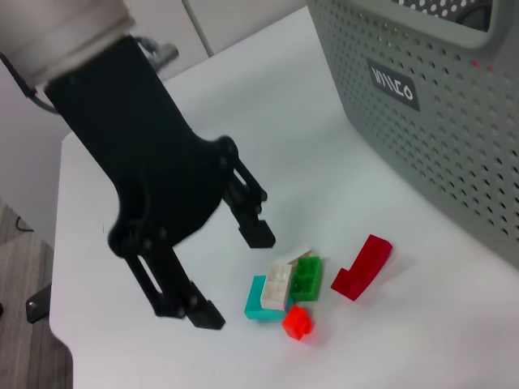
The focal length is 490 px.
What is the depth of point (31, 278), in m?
1.907
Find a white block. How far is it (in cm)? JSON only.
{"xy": [280, 284], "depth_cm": 33.2}
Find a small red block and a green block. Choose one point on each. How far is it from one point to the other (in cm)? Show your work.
Small red block: pixel (298, 321), depth ~ 31.3 cm
Green block: pixel (306, 277), depth ~ 34.1 cm
Difference across the image ~ 2.4 cm
Depth difference = 34.1 - 31.3 = 2.8 cm
Distance = sqrt(difference across the image**2 + depth difference**2) = sqrt(2.4**2 + 2.8**2) = 3.7 cm
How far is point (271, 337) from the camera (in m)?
0.331
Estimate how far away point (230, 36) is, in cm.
71.4
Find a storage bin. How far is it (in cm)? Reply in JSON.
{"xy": [454, 121], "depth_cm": 26.0}
